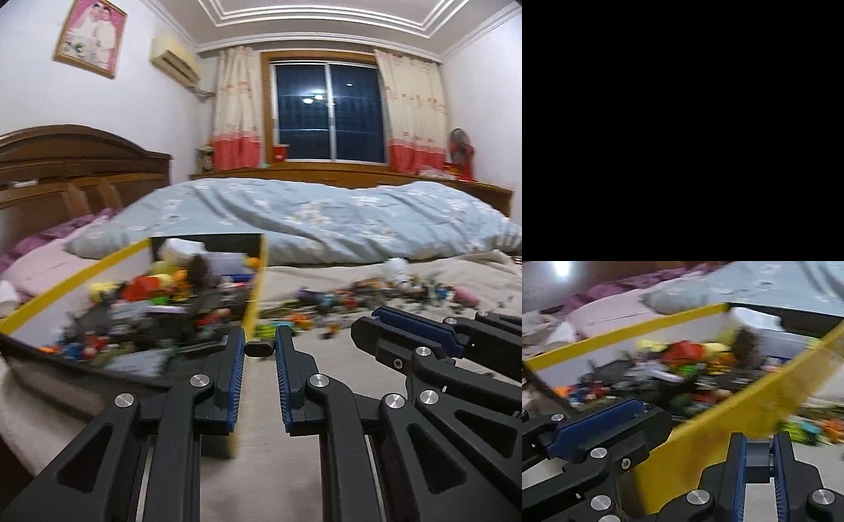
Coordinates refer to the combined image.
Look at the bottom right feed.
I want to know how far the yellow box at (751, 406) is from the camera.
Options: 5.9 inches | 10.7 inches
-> 10.7 inches
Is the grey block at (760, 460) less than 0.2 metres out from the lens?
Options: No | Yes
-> Yes
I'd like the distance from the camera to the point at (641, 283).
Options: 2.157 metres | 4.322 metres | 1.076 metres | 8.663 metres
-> 1.076 metres
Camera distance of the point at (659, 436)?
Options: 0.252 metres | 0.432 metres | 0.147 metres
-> 0.147 metres
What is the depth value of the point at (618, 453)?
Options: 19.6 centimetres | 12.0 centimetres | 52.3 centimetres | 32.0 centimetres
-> 12.0 centimetres
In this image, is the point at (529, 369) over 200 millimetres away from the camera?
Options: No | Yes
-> Yes
